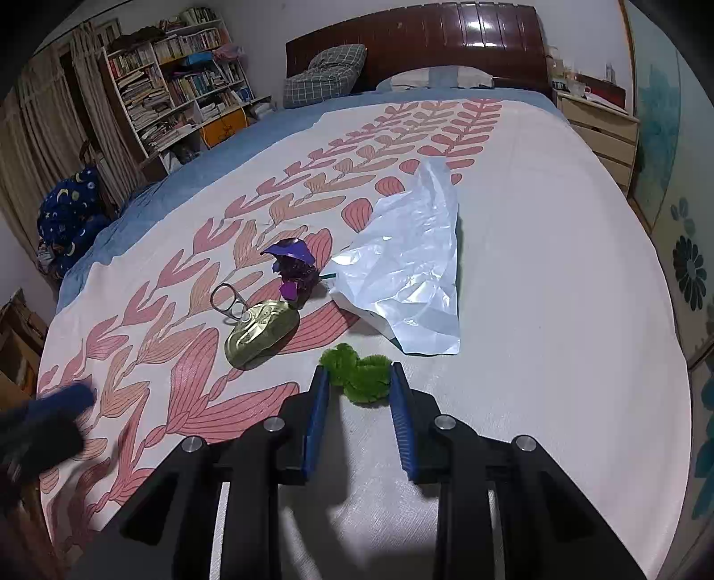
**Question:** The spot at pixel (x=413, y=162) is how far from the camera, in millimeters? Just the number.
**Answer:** 349

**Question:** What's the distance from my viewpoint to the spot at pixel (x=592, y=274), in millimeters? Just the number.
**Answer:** 128

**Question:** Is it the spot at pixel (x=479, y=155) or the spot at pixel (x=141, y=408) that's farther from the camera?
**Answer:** spot at pixel (x=479, y=155)

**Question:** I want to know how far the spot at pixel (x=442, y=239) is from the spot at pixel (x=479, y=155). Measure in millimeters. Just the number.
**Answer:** 243

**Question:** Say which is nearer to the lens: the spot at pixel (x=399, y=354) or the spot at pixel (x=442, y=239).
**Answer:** spot at pixel (x=399, y=354)

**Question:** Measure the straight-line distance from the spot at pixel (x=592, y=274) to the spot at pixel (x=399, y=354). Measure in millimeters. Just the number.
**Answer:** 139

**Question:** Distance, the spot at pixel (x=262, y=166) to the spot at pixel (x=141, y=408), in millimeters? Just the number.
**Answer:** 562

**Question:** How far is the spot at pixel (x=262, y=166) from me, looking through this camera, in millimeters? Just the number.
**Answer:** 541

